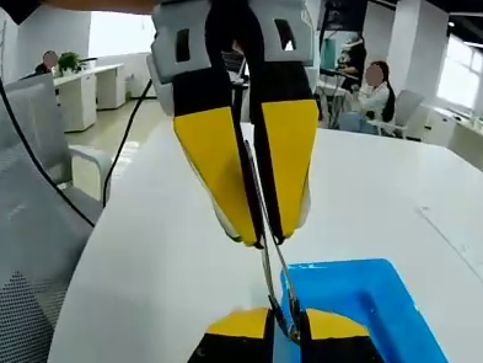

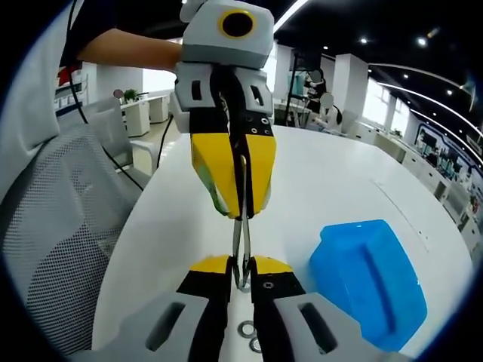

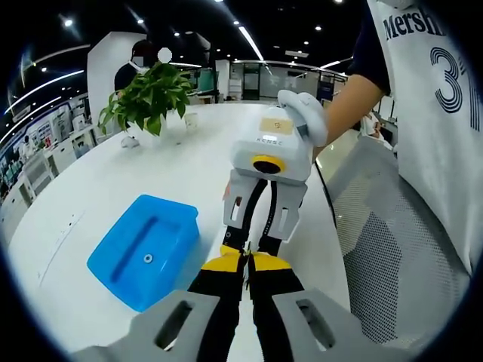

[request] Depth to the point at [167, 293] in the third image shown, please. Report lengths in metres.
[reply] 0.15
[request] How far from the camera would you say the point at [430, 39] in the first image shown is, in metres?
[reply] 2.91
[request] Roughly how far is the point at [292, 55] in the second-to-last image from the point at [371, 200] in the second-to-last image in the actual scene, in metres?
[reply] 2.08
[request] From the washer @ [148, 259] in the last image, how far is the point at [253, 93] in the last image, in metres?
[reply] 6.81
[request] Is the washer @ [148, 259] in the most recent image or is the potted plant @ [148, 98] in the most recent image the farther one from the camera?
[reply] potted plant
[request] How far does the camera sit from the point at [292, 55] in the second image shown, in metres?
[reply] 1.46
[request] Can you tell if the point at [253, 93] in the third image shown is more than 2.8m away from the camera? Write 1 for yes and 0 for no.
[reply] 1
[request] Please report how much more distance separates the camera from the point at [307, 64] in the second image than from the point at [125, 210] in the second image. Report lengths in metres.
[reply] 1.14
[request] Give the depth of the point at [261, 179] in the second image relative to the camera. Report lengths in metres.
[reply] 0.09
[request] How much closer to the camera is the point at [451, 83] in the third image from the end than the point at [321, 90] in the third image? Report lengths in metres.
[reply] 1.35
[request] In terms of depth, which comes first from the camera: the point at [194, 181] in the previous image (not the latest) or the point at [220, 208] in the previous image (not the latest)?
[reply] point at [220, 208] in the previous image (not the latest)
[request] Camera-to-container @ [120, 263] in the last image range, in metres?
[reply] 0.17
